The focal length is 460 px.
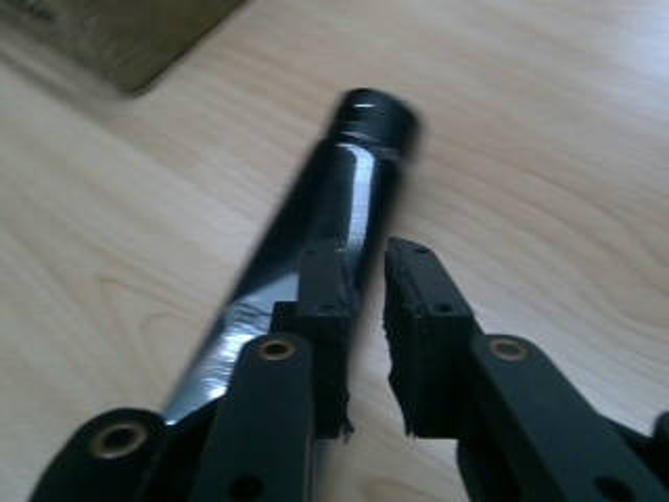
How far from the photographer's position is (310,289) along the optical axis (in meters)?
0.08

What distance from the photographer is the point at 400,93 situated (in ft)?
0.69

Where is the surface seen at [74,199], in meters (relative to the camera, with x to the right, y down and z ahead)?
(-0.118, -0.023, 0.203)

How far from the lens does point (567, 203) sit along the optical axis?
0.18 m

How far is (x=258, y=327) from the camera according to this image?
0.14 metres

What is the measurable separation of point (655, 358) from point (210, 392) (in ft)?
0.46

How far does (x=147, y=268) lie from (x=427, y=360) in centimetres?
14.2

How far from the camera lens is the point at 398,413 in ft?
0.49

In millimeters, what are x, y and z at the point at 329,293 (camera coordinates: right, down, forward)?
(-1, 8, 80)

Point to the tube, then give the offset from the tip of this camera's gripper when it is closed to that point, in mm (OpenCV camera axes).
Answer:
(343, 199), offset (-3, -23, 38)

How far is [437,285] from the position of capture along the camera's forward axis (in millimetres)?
82

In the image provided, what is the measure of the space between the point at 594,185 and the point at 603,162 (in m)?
0.01

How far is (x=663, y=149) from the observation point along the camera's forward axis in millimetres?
184

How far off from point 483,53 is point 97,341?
212 millimetres

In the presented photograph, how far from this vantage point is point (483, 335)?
7.5cm

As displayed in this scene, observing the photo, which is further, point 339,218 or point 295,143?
point 295,143

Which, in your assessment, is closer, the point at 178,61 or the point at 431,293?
the point at 431,293

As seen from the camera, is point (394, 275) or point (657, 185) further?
point (657, 185)
